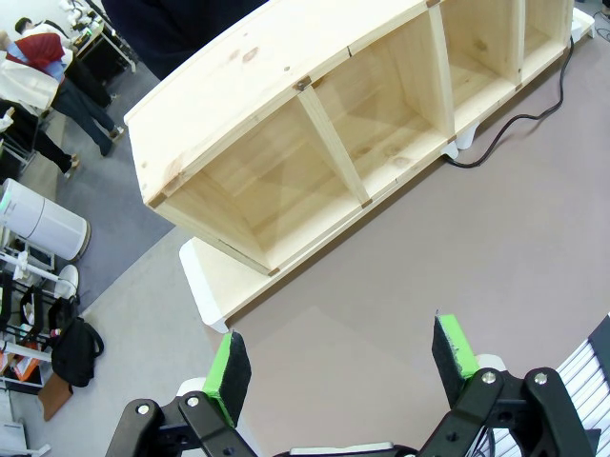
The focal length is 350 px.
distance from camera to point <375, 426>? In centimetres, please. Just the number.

47.0

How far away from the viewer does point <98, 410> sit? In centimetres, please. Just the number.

178.4

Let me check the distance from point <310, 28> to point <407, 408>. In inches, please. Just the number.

21.1

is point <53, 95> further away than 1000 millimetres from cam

Yep.

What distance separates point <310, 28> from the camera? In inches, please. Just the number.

13.7

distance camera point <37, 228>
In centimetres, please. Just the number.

206.2

